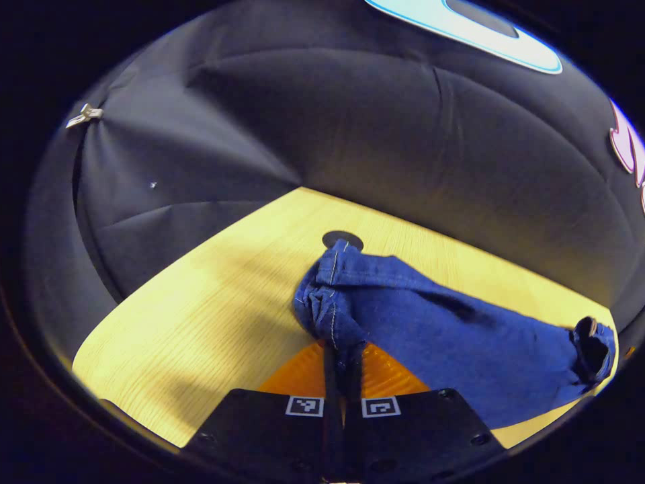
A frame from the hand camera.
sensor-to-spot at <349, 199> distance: 38 centimeters
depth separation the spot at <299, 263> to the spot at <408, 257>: 4 centimeters
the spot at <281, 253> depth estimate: 26 centimeters
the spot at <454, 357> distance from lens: 14 centimeters
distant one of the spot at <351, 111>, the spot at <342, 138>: the spot at <342, 138>
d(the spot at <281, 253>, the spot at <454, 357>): 23 centimeters
